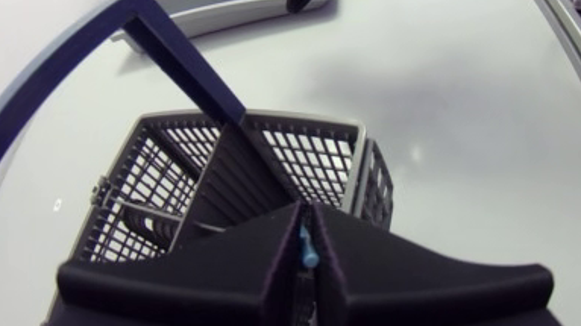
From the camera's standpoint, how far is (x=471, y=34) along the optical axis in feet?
1.01

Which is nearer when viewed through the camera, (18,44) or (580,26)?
(580,26)

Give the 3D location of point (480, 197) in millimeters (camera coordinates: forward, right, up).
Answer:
(227, 139, -29)

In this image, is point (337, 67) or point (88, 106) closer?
point (337, 67)

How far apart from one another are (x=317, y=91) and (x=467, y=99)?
14.6 centimetres

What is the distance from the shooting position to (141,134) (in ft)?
0.70

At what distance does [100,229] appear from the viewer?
0.608ft

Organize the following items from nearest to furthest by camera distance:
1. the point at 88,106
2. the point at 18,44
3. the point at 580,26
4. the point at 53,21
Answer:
the point at 580,26
the point at 88,106
the point at 18,44
the point at 53,21

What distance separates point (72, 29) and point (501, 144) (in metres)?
0.29

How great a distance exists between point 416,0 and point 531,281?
40.7 cm

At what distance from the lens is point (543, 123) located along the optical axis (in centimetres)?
23.2

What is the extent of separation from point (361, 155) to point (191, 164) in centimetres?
13.6

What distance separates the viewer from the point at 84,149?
16.97 inches

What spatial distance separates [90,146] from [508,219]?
0.49m

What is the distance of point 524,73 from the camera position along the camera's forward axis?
0.862 ft

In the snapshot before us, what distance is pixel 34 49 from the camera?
1.886ft

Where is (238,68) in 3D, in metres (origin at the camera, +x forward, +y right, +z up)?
(0.397, -0.062, 0.111)

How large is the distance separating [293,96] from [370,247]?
293 mm

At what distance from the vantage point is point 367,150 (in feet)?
0.49

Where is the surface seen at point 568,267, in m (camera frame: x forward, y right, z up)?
(0.174, 0.189, -0.080)

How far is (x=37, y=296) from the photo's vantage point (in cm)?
31.8

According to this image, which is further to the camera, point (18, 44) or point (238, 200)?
point (18, 44)

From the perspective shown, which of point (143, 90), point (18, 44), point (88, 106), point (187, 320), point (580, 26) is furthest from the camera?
point (18, 44)
